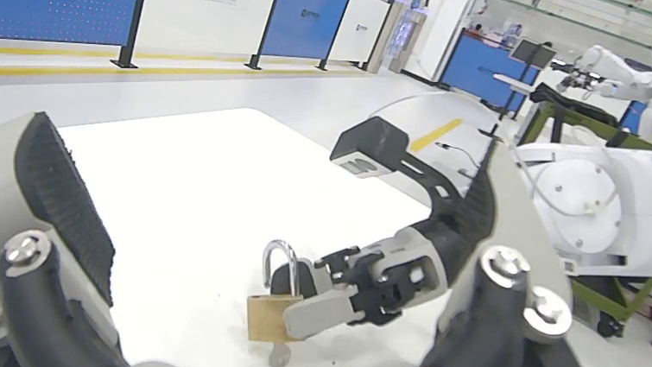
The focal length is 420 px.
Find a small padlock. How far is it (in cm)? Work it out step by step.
Location: (265, 308)
Edges: (247, 300), (290, 306)
Apparent size = √((290 - 247)² + (306 - 300)²) = 43 px
Real size ≈ 3.3 cm
Distance = focal length · real size / apparent size = 420 · 3.3 / 43 = 32.2 cm
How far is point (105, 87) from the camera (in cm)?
222.7
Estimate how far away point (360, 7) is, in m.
4.922
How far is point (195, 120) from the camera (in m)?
0.701
